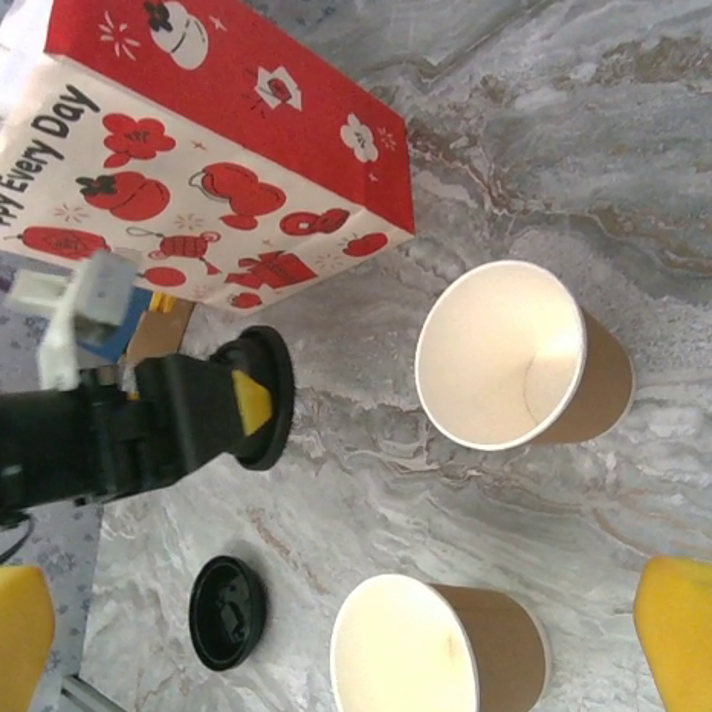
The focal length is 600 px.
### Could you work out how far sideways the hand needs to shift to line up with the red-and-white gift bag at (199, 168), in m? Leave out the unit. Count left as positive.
0.084

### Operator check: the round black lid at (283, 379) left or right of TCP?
left

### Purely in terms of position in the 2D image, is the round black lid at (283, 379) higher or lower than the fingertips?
Higher.

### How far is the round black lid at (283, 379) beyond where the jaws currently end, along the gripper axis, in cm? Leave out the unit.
23.9

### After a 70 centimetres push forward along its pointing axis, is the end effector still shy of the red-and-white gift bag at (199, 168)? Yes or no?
No.

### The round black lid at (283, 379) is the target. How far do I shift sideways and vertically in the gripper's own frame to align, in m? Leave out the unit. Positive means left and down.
[0.032, 0.081]

